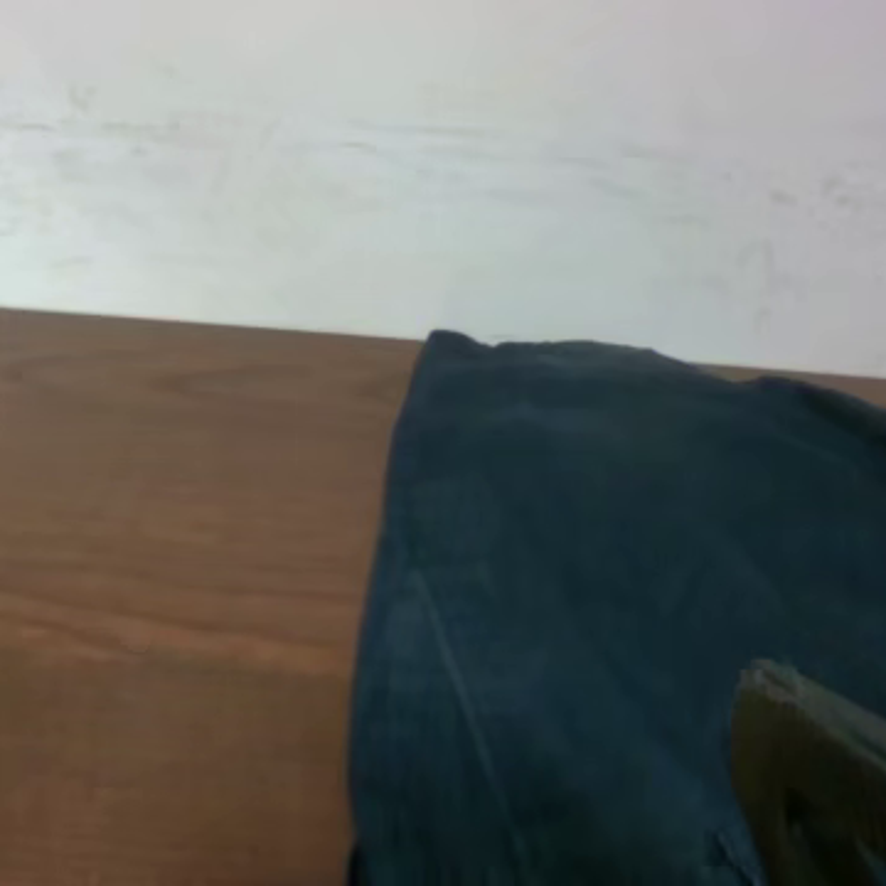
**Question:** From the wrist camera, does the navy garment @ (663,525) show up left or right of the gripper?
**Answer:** right

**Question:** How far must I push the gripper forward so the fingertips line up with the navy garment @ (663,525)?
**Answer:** 25.8 centimeters

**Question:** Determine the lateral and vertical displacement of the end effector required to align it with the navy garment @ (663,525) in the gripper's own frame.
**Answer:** right by 15.7 centimeters and down by 12.4 centimeters

